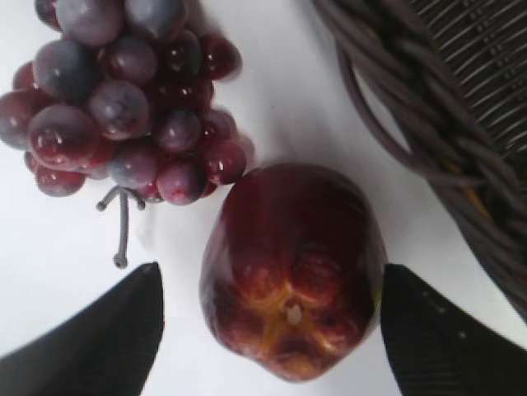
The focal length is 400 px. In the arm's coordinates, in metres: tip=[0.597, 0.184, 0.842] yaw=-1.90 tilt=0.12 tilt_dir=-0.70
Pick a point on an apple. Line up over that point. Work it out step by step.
Apple: at (292, 267)
Going straight down, the gripper lands at: (273, 296)
Gap right in the picture ≈ 0.005 m
Gap up in the picture ≈ 0.013 m
Picture right, in the arm's axes = (cos(yaw), sin(yaw)) = (cos(-1.90), sin(-1.90)) = (-0.323, -0.946)
Picture up, in the arm's axes = (-sin(yaw), cos(yaw)) = (0.946, -0.323)
Move = gap right × picture right + gap up × picture up = 0.005 × (-0.323, -0.946) + 0.013 × (0.946, -0.323) = (0.011, -0.009) m
Goal = tip + move = (0.597, 0.184) + (0.011, -0.009) = (0.608, 0.175) m
Length of the move = √(0.011² + (-0.009)²) = 0.014 m
Already lined up (within 0.02 m)? 0.014 < 0.02, so yes
